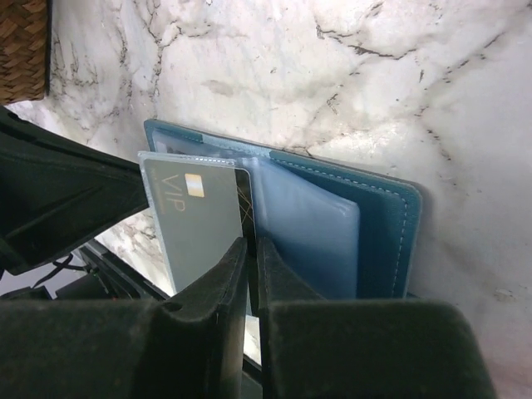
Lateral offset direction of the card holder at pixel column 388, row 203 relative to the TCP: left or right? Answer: Right
